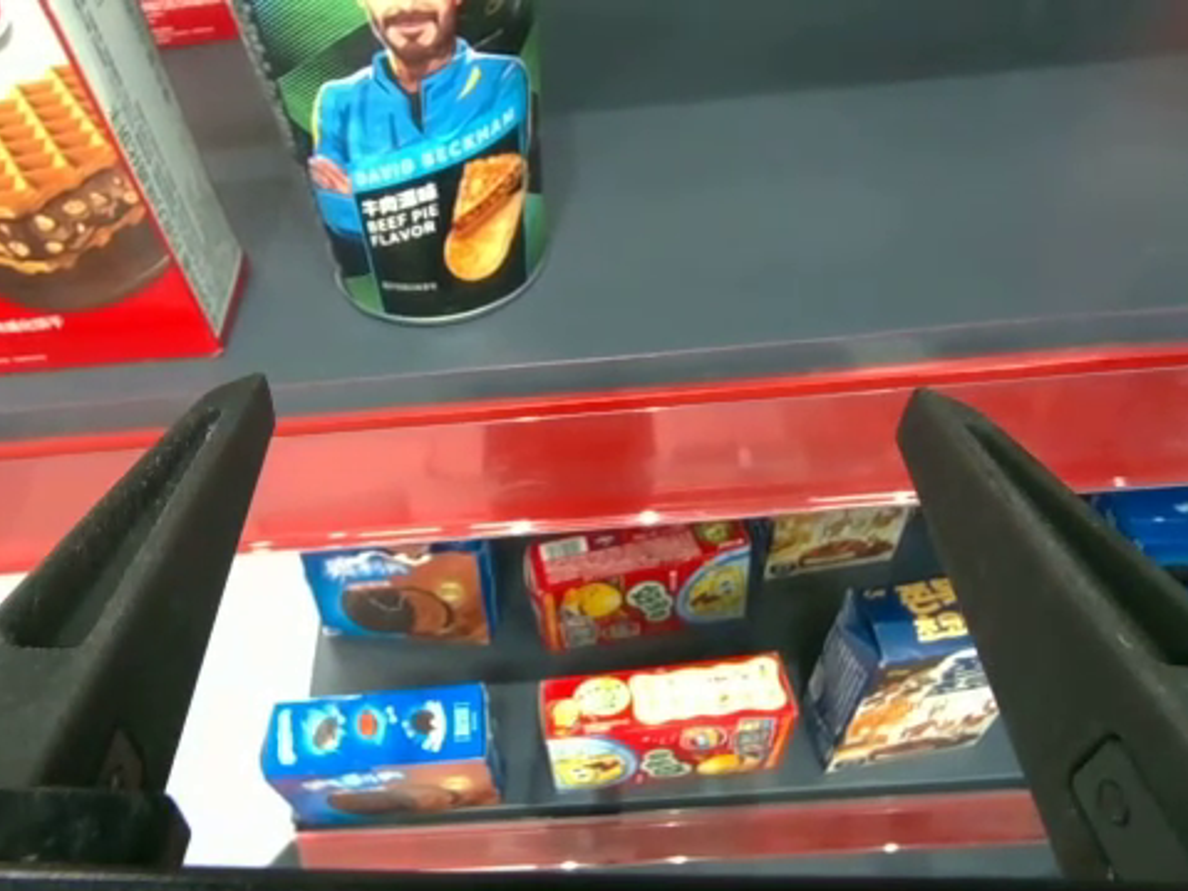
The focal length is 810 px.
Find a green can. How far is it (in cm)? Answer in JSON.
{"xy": [403, 75], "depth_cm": 18.0}
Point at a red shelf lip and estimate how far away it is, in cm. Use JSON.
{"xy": [913, 820], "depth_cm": 49.7}
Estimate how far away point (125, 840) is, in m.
0.069
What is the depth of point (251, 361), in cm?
22.0
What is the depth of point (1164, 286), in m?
0.211
